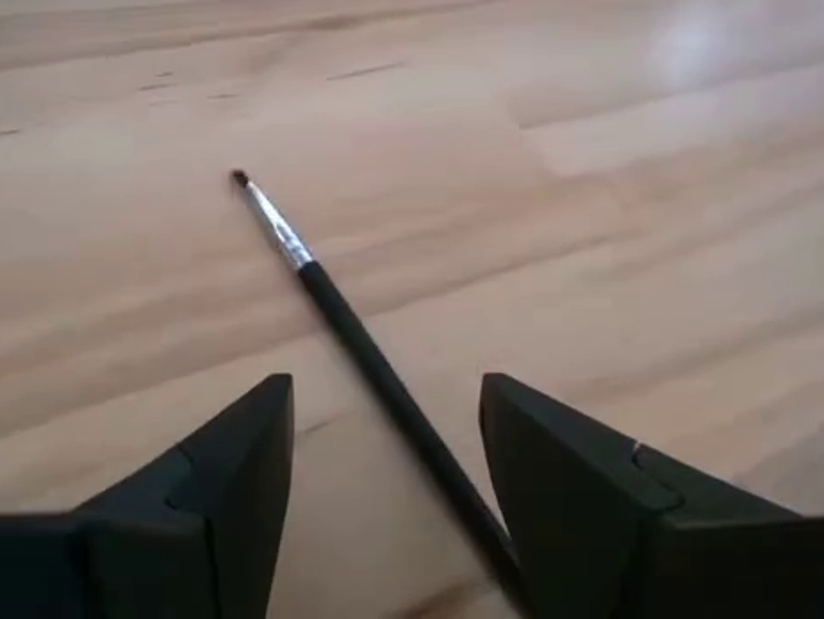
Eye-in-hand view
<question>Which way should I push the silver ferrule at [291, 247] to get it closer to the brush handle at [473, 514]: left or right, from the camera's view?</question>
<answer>right</answer>
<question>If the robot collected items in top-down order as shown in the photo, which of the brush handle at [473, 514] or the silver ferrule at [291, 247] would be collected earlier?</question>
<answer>the silver ferrule</answer>
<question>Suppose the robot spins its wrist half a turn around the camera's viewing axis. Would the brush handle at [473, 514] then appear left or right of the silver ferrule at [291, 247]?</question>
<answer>left</answer>
